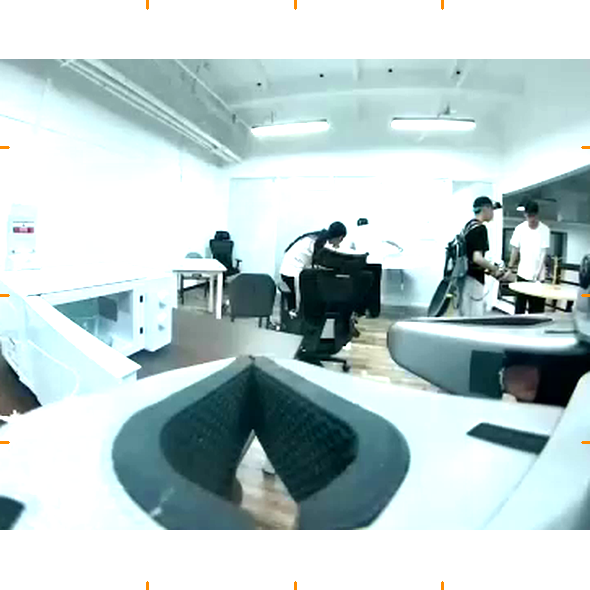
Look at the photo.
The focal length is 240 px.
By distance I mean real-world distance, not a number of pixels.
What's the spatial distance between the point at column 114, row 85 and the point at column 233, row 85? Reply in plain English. About 2.18 metres.
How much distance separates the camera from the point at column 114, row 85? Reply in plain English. 1.49 metres or so.
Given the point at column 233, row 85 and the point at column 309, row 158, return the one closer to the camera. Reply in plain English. The point at column 233, row 85 is closest.
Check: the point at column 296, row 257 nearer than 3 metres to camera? yes
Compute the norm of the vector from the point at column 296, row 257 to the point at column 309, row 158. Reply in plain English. 2.92 metres or so.
